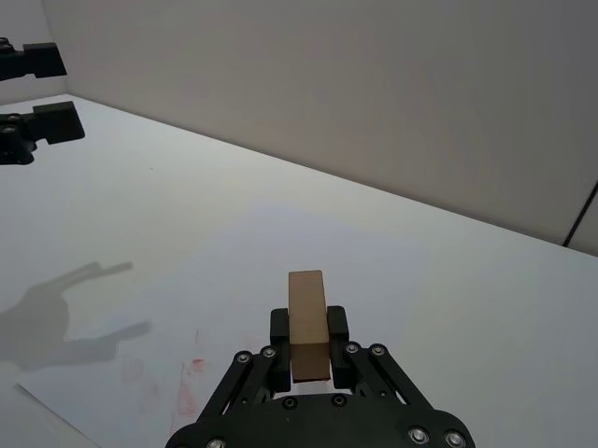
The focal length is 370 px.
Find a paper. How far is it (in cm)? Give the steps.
Location: (206, 312)
Endpoints: (42, 401), (406, 240)
Apparent size = sqrt((406 - 42)^2 + (401 - 240)^2) = 398 px
True size ≈ 34.6 cm
Depth = focal length * true size / apparent size = 370 * 34.6 / 398 = 32.2 cm
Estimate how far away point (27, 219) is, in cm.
40.0
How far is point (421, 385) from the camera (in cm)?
26.4
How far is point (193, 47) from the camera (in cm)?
55.8
